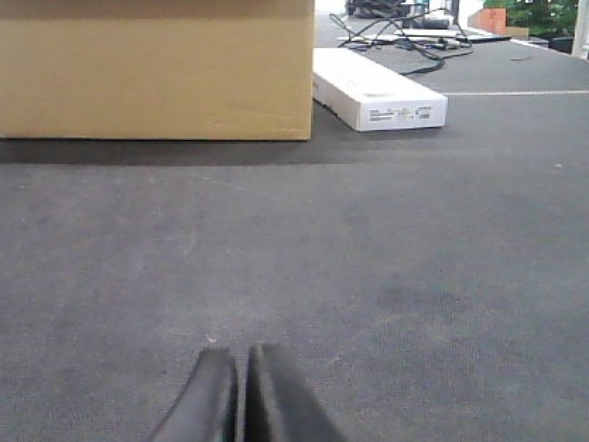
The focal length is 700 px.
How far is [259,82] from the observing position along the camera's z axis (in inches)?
38.00

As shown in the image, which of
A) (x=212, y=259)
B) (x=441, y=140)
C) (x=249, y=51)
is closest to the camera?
(x=212, y=259)

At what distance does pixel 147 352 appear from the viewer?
1.535 feet

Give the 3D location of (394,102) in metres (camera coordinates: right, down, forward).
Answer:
(0.149, -0.178, 1.057)

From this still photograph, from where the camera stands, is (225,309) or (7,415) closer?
(7,415)

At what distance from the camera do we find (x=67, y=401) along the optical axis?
1.356 feet

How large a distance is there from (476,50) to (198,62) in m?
1.195

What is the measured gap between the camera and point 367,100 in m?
1.050

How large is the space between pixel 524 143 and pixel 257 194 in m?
0.436

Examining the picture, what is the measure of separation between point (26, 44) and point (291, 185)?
16.78 inches

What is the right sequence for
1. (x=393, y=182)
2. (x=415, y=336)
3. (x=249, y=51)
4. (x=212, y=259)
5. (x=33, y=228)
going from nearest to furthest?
(x=415, y=336) < (x=212, y=259) < (x=33, y=228) < (x=393, y=182) < (x=249, y=51)

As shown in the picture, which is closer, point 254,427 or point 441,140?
point 254,427

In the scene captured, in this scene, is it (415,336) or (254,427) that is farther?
(415,336)

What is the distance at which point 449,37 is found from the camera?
7.088 feet

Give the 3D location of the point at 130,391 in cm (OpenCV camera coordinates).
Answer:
(-10.1, 10.5, 42.5)

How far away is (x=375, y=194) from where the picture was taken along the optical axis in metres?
0.788

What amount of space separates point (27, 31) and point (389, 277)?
0.625m

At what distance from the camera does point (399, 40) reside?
2.080 meters

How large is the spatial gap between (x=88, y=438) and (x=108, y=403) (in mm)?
33

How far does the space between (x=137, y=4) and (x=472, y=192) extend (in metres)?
0.490

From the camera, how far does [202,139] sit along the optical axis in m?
0.992

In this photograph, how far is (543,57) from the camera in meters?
1.786

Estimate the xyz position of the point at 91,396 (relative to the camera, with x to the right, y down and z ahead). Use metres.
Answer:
(-0.124, 0.107, 0.420)
